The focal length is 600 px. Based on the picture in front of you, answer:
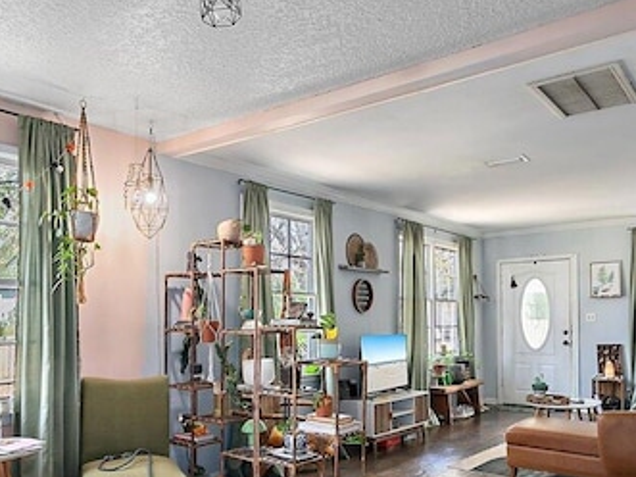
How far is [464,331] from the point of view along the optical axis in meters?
8.15

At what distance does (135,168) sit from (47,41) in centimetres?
133

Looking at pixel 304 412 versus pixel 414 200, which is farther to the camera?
pixel 414 200

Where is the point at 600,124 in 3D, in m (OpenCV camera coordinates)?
(1.77, -0.70, 4.08)

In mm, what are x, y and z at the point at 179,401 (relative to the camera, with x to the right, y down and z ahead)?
(-998, 1168, 4122)

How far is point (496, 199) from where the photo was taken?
645 centimetres

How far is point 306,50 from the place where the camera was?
293 centimetres

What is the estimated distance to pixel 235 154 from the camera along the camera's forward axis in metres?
4.56

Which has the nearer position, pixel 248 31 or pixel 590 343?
pixel 248 31

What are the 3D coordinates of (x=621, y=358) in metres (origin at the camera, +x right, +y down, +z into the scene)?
(3.71, 1.51, 7.60)

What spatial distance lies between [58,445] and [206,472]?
4.34ft

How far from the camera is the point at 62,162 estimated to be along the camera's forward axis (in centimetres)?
350

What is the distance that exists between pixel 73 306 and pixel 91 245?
0.41 metres

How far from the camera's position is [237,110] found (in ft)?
12.1

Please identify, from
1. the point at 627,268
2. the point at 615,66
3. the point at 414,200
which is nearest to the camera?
the point at 615,66

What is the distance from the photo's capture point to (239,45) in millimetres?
2842

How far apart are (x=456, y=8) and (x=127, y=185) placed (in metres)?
2.13

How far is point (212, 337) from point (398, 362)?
10.3ft

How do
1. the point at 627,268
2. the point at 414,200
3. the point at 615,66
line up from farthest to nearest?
the point at 627,268 > the point at 414,200 > the point at 615,66

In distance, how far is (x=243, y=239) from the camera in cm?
382

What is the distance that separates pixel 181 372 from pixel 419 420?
3.17m

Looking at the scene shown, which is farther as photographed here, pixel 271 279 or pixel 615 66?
pixel 271 279

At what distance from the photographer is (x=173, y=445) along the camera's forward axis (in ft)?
12.9
